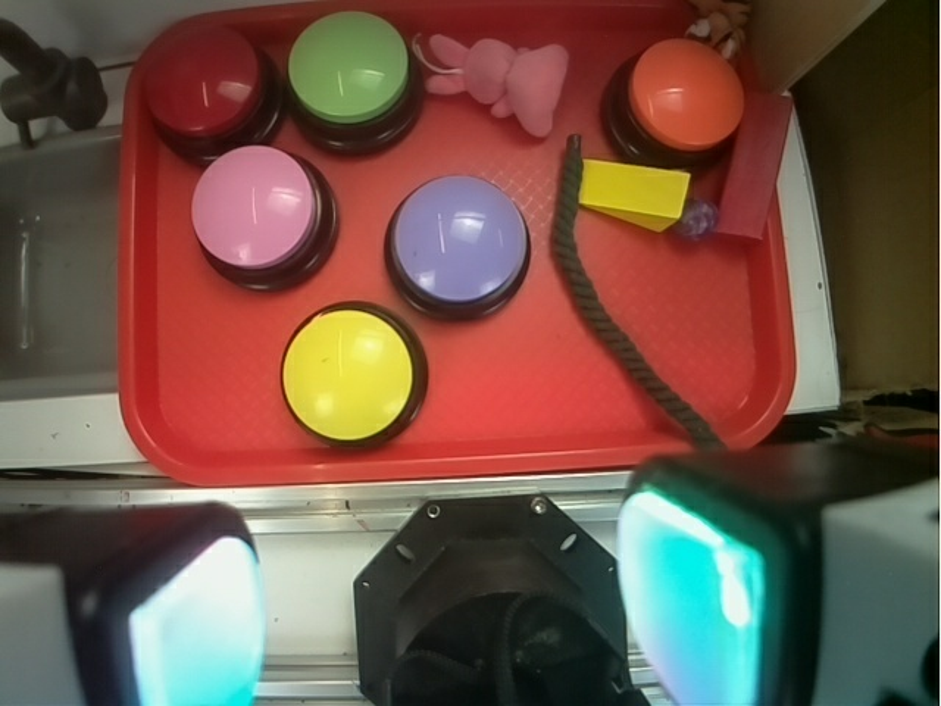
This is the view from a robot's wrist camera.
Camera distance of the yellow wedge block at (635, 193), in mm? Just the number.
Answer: 292
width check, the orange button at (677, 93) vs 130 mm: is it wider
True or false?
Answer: False.
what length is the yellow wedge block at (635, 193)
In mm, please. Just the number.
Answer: 63
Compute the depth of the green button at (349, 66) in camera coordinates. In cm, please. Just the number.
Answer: 27.6
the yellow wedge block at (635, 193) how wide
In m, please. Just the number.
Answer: 0.035
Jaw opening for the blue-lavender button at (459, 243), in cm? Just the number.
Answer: 8.1
